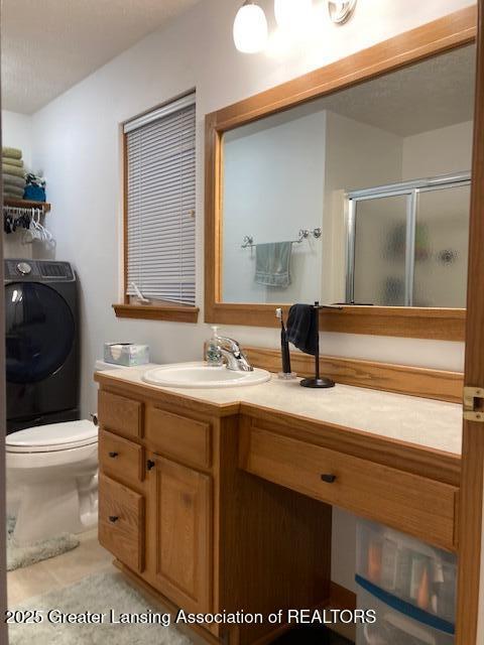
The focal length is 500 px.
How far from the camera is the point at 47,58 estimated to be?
2762 mm

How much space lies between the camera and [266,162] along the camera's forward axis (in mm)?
2020

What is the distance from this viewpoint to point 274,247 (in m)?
2.01

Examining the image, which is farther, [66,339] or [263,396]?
[66,339]

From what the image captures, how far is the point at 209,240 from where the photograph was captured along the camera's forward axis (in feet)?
7.25

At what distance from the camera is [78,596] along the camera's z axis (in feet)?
6.06

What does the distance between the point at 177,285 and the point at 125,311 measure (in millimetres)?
464

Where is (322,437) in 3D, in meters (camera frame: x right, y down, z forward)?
(0.20, 0.29, 1.23)

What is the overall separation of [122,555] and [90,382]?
1508 mm

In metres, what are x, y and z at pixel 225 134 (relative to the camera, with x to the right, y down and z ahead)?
(-0.07, -0.81, 2.14)

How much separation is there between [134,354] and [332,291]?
3.71 feet

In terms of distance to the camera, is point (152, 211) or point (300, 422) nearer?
point (300, 422)

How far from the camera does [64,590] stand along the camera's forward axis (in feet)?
6.19

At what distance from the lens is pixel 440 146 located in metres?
1.49

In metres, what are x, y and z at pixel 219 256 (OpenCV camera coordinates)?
(-0.10, -0.29, 2.19)

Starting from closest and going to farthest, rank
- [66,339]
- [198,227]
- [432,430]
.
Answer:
[432,430] < [198,227] < [66,339]

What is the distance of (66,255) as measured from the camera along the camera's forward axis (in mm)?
3363

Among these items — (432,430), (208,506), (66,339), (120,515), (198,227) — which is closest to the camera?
(432,430)

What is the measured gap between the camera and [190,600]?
1547 millimetres

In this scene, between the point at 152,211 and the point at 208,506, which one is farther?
the point at 152,211

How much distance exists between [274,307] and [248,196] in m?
0.50

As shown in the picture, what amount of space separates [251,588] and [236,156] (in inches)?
64.2

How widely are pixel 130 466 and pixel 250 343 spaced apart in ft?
2.22
